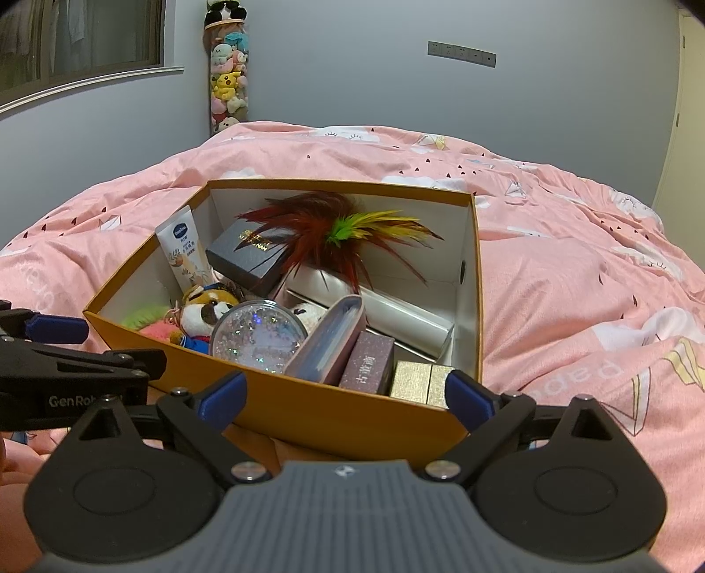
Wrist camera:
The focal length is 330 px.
* **depth reading for the feather toy located at column 335, row 225 (centimeters):** 31.8
* **the orange cardboard box located at column 335, row 419 z-depth (centimeters):** 18.3
* **pink case position in the image:** column 331, row 340
